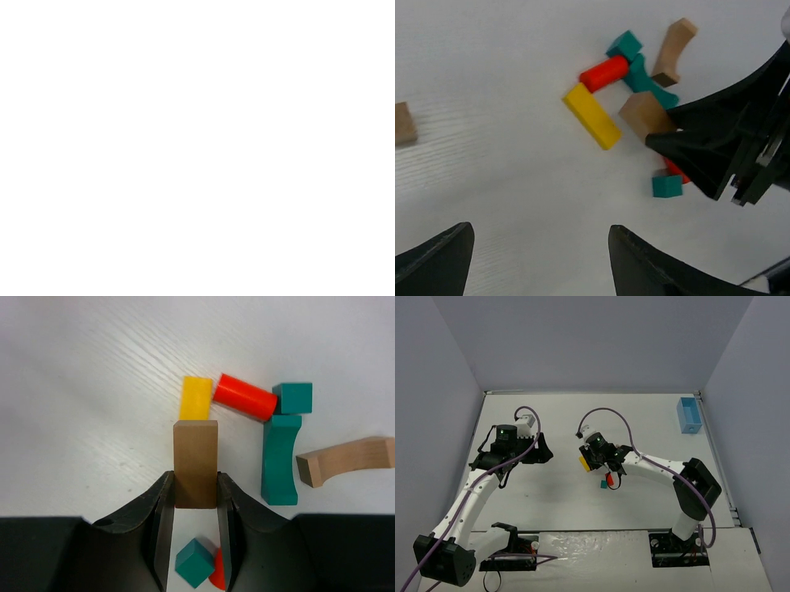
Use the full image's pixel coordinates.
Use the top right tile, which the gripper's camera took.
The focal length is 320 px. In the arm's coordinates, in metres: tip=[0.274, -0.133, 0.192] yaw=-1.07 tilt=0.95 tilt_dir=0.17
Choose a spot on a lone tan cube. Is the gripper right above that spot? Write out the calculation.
Lone tan cube: at (396, 124)
Spot straight below the gripper: (473, 210)
Gap right in the picture ≈ -0.067 m
Gap up in the picture ≈ 0.070 m
Picture right, in the arm's axes = (cos(yaw), sin(yaw)) = (cos(-1.07), sin(-1.07)) = (0.480, -0.877)
Picture up, in the arm's axes = (-sin(yaw), cos(yaw)) = (0.877, 0.480)
Move = gap right · picture right + gap up · picture up = -0.067 · (0.480, -0.877) + 0.070 · (0.877, 0.480) = (0.029, 0.092) m
Target = tip + move = (0.274, -0.133) + (0.029, 0.092) = (0.303, -0.041) m
Length of the move = √(0.029² + 0.092²) = 0.096 m
Lined up (within 0.02 m)? 0.096 ≥ 0.02, so no
